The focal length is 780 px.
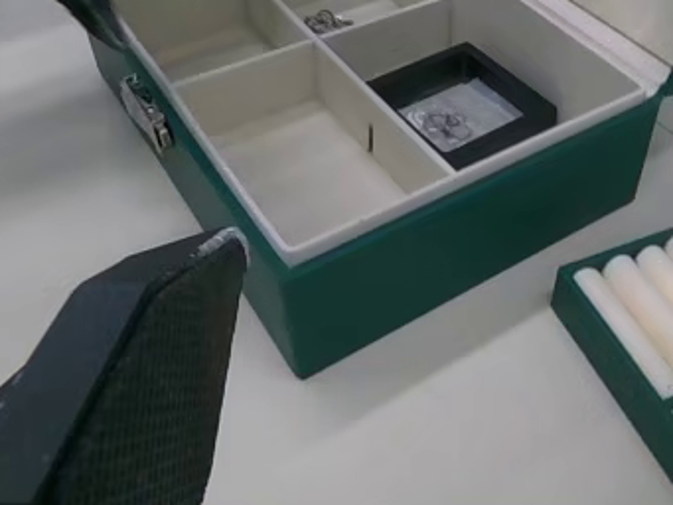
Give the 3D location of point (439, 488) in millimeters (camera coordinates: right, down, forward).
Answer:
(33, 76, 252)

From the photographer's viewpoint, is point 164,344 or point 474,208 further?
point 474,208

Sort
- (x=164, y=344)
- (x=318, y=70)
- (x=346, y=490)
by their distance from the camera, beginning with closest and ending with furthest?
(x=164, y=344)
(x=346, y=490)
(x=318, y=70)

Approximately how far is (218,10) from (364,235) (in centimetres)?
21.1

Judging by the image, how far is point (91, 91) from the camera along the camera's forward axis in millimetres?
402

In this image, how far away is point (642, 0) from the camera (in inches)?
12.02

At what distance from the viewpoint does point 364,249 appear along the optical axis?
0.25 m

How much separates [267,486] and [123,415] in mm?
199

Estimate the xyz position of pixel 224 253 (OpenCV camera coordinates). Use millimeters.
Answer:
(-13, 0, 92)

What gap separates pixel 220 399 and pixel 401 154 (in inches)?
9.51

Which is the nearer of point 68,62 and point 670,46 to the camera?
point 670,46

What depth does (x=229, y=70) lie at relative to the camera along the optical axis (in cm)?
34.6

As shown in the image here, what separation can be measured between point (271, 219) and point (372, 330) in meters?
0.07

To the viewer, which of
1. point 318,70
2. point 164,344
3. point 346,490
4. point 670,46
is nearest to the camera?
point 164,344

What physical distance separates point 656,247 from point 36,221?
9.99 inches

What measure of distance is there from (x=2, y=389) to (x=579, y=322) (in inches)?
9.45

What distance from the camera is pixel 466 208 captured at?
266mm

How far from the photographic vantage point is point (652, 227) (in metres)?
0.32

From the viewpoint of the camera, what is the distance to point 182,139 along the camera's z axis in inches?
11.41

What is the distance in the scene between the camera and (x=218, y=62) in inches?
16.03

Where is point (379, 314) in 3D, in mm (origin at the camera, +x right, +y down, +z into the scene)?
(16, 22, 280)

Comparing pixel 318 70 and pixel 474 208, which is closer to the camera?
pixel 474 208

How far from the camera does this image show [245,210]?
0.26m
